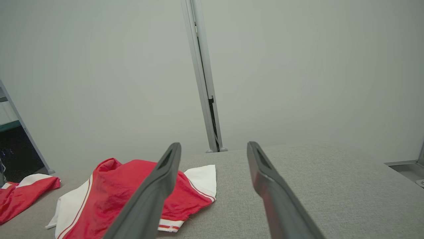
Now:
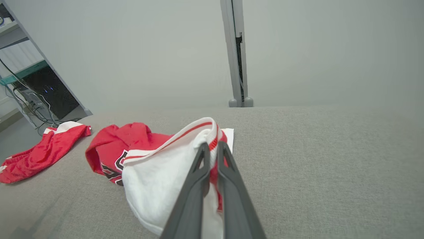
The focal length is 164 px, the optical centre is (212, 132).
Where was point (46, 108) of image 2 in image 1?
[1, 171]
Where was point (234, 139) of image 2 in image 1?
[216, 174]
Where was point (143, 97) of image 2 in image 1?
[119, 153]
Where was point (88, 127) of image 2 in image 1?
[58, 179]
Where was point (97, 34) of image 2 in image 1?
[82, 96]
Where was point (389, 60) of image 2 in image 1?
[326, 111]
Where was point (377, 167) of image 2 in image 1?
[339, 180]
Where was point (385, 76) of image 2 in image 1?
[327, 123]
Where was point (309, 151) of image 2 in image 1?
[283, 175]
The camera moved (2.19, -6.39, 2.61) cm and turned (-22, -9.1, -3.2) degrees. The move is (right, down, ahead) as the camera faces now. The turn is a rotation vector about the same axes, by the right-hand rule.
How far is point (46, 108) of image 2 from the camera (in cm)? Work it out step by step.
In image 1: (1, 171)
Lens distortion: too large to triangulate
Depth ≈ 144.3 cm
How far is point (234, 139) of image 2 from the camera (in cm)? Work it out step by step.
In image 1: (216, 174)
Lens distortion: small
With the camera's turn undone = (216, 174) rotated by (22, 9.1, 3.2) degrees = (242, 111)
Disparity in y = 111 − 139 = -28 px
Pixels from centre = 111 − 132 = -21 px
Depth = (focal length × move down − pixels from centre × move ahead) ÷ disparity = (164 × (-6.39) − (-21) × 2.61) ÷ (-28) = (-1047.96 − (-54.81)) ÷ (-28) = -993.15 ÷ (-28) = 35.5 cm
